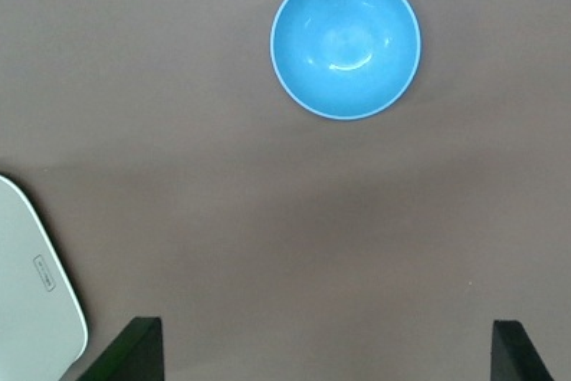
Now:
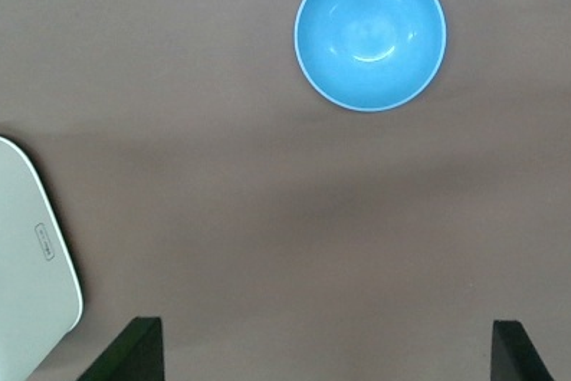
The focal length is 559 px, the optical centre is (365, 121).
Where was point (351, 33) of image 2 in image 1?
[328, 44]
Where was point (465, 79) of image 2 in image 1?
[446, 80]
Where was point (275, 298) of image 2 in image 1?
[277, 311]
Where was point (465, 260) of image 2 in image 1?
[462, 260]
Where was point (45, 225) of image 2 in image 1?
[43, 256]
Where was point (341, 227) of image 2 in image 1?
[336, 236]
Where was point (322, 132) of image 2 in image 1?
[309, 144]
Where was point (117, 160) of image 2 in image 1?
[110, 187]
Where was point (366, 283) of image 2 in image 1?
[366, 290]
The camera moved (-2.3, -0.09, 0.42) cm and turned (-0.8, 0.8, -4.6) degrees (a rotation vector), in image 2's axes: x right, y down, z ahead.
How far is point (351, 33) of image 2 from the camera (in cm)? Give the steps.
Match in image 1: (328, 44)
Lens distortion: small
Corrected for the turn = (328, 44) rotated by (0.8, -0.8, 4.6) degrees = (327, 33)
Shift in x = 327 - 351 = -24 px
Pixels from centre = 327 - 365 = -38 px
Depth = (focal length × move right - pixels from centre × move ahead) / shift = (559 × (-2.3) - (-38) × 0.42) / (-24) = (-1285.7 - (-15.96)) / (-24) = -1269.74 / (-24) = 52.9 cm
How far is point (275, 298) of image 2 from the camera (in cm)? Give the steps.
Match in image 1: (277, 311)
Lens distortion: small
Corrected for the turn = (277, 311) rotated by (0.8, -0.8, 4.6) degrees = (255, 295)
Shift in x = 255 - 275 = -20 px
Pixels from centre = 255 - 365 = -110 px
Depth = (focal length × move right - pixels from centre × move ahead) / shift = (559 × (-2.3) - (-110) × 0.42) / (-20) = (-1285.7 - (-46.2)) / (-20) = -1239.5 / (-20) = 62.0 cm
